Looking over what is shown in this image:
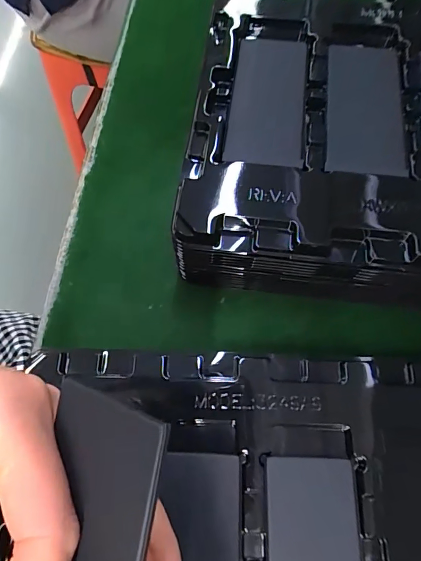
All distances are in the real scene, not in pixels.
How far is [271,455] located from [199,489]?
44mm

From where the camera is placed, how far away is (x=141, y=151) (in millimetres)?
316

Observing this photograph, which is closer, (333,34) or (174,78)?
(333,34)

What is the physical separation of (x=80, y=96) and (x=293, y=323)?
811 mm

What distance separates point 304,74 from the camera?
0.262 meters

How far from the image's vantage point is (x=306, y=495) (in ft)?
0.697

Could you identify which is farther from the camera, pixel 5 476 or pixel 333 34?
pixel 333 34

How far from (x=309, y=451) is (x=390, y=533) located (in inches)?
2.18

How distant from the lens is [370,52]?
27.5cm

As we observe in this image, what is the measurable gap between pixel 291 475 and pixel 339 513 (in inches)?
1.22

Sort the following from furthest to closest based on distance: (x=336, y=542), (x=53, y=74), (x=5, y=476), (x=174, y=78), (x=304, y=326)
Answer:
(x=53, y=74) > (x=174, y=78) > (x=304, y=326) > (x=336, y=542) > (x=5, y=476)

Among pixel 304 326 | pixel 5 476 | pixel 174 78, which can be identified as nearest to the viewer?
pixel 5 476

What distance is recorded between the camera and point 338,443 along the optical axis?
8.58 inches

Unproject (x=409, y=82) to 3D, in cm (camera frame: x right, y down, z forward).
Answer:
(13.1, -13.1, 25.9)

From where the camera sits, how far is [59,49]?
0.751 meters

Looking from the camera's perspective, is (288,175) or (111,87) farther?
(111,87)

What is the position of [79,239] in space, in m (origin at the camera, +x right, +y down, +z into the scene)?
(-0.098, -0.031, 0.293)

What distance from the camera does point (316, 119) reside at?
252 mm

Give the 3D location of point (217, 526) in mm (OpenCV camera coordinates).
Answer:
(4, 130, 207)

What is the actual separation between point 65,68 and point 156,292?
733 mm

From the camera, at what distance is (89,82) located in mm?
813

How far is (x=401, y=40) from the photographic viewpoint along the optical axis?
0.272 m

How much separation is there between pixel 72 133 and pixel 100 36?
0.360 m
